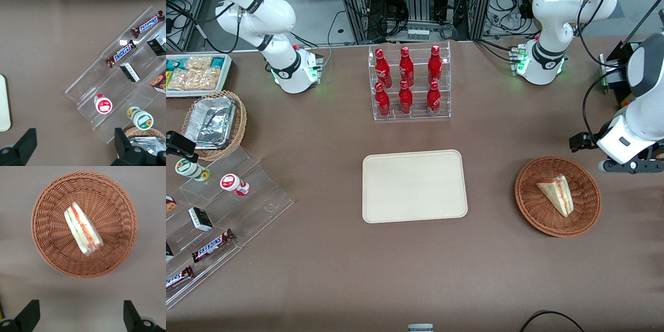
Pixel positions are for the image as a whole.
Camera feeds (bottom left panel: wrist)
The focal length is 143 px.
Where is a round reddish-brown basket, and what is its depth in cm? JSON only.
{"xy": [48, 243], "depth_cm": 43.5}
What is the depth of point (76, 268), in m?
0.452
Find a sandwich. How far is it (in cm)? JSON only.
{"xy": [83, 229], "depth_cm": 34.8}
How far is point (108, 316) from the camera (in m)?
0.550
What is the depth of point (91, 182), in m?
0.367
